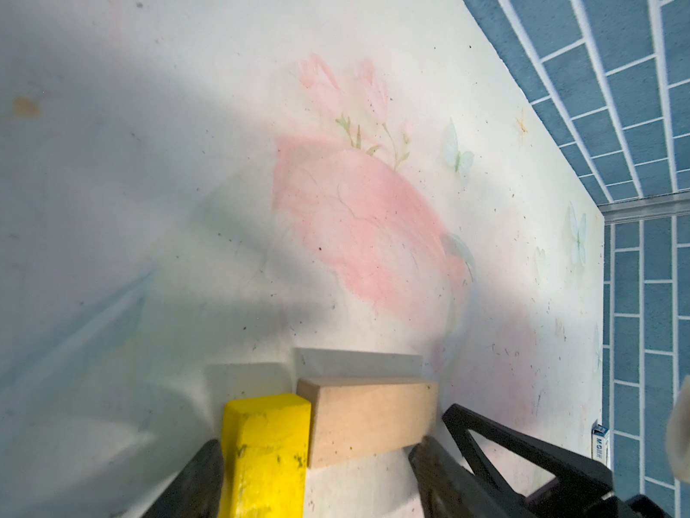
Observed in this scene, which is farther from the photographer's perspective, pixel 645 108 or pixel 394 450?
pixel 645 108

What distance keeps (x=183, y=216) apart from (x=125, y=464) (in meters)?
0.071

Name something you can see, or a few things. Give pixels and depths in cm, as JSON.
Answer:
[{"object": "small eraser", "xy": [600, 441], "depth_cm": 51.5}, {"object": "yellow plank", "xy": [264, 447], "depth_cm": 9.4}]

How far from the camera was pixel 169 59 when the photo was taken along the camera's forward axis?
0.305 ft

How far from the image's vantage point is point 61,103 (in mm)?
74

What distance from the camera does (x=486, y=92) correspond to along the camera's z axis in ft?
0.876

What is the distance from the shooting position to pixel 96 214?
0.077 m

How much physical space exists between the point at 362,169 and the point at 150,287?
109mm

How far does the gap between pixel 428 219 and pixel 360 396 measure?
0.113 metres

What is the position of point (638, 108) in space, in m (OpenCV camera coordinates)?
(0.352, -0.168, 0.397)

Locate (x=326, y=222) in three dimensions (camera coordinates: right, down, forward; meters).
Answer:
(-0.009, -0.015, 0.133)

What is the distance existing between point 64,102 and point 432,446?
13.6 cm

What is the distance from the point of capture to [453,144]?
0.224 metres

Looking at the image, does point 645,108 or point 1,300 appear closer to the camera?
point 1,300

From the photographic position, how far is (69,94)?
0.075m

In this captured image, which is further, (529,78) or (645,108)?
(645,108)

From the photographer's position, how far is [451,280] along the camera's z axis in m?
0.210

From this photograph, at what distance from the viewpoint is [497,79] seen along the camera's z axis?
0.285 metres
